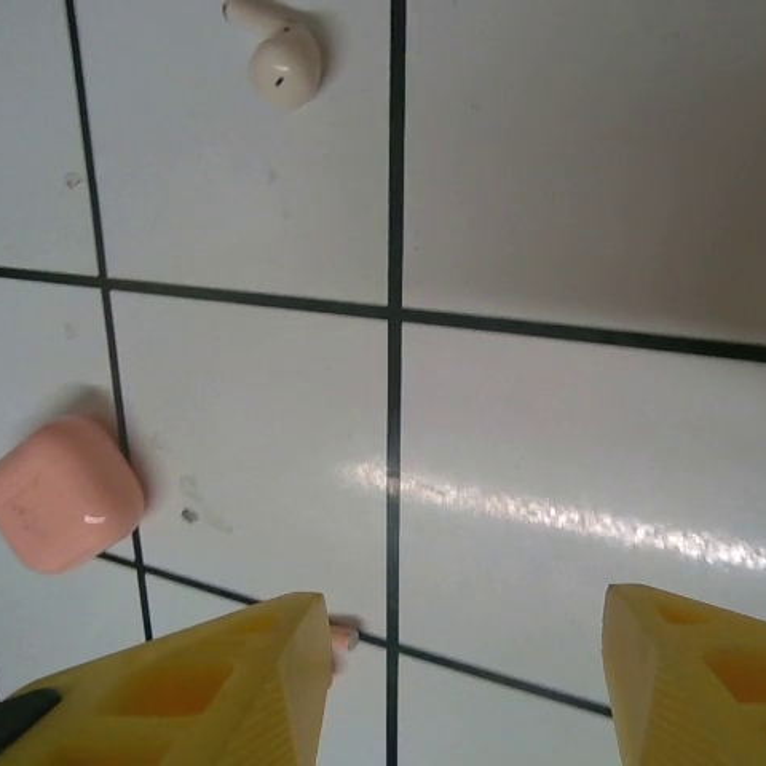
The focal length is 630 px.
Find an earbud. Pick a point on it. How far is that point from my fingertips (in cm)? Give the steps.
Where the fingertips would meet: at (463, 622), depth ≈ 9.3 cm
Earbud: at (284, 67), depth ≈ 14.5 cm
Ahead = object depth − fingertip depth = 14.5 − 9.3 = 5.2 cm
Right of the fingertips ≈ -4.0 cm
Down from the fingertips ≈ -10.9 cm
Distance = √(ahead² + right² + down²) = √(5.2² + (-4.0)² + (-10.9)²) = 12.7 cm
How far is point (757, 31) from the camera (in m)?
0.12
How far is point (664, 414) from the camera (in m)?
0.14
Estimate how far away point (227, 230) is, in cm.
17.1
